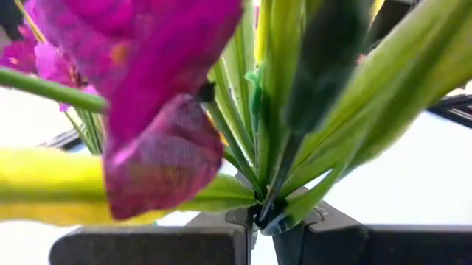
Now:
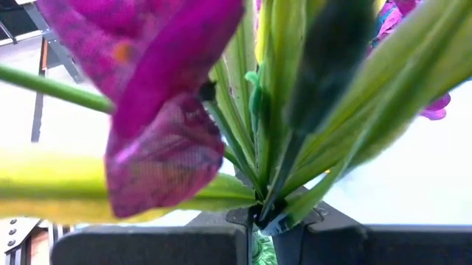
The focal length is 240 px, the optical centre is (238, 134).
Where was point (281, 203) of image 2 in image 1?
on the gripper
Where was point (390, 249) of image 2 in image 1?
on the gripper
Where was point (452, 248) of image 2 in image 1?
on the gripper
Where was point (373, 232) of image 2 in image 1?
on the gripper
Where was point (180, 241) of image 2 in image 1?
on the gripper
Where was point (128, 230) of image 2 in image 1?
on the gripper
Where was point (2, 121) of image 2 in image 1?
out of view
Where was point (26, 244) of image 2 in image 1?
out of view
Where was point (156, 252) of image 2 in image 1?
on the gripper
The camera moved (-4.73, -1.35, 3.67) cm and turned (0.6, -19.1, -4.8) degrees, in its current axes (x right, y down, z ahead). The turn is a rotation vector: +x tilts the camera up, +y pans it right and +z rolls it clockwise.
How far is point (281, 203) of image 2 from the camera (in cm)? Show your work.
Match in image 1: it moves with the camera, so can't triangulate
Depth by eye ≈ 7.5 cm
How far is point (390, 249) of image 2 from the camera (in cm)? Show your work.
Match in image 1: it moves with the camera, so can't triangulate
Depth by eye ≈ 3.5 cm
